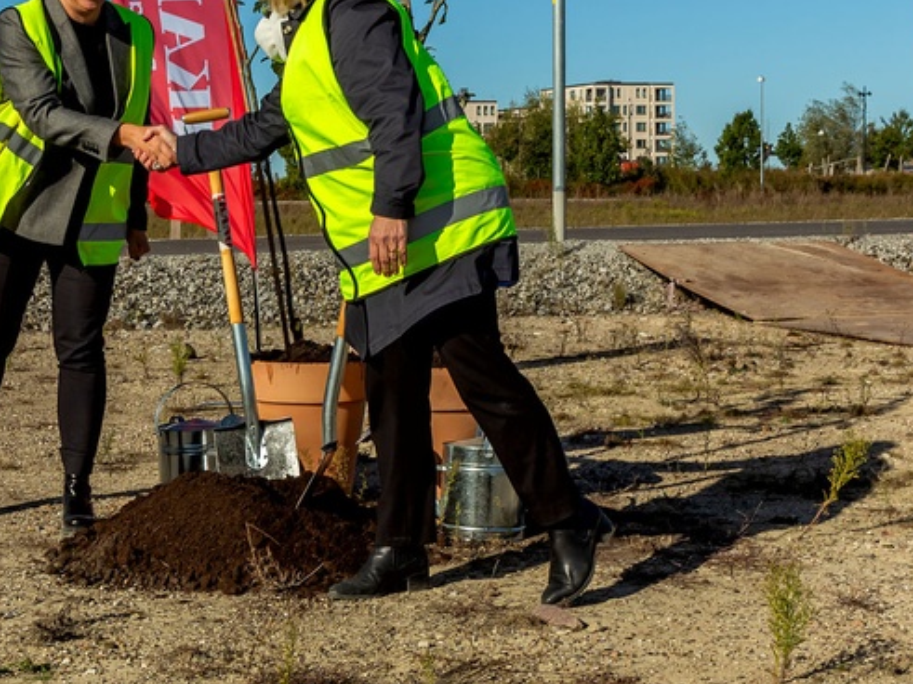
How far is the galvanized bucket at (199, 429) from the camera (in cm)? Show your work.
Edges: (198, 381), (198, 472)
True size ≈ 29.0 cm
Size in the image = 472 - 381 = 91 px
Focal length ≈ 1550 px
Depth = focal length * true size / size in the image = 1550 * 29.0 / 91 = 494.0 cm
